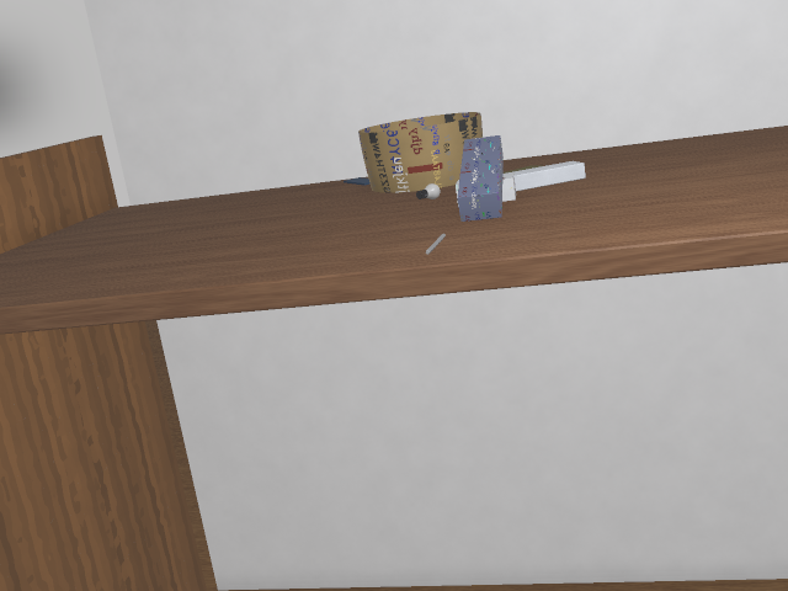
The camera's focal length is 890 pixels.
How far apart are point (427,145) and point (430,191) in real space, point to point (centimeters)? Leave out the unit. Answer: 11
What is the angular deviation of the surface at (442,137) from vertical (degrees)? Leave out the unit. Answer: 2
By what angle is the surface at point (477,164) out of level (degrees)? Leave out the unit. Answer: 15
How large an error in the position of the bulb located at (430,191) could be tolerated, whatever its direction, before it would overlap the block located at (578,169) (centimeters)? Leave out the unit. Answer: 9
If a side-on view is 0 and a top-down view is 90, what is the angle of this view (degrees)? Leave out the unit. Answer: 15
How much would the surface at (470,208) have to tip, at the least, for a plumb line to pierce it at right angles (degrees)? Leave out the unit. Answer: 75
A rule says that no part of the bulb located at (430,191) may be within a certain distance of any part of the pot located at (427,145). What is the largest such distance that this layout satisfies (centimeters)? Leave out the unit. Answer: 8
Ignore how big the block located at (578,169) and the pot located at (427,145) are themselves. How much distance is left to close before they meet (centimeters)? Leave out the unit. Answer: 12
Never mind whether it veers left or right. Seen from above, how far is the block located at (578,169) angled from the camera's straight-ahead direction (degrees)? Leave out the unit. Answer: 79
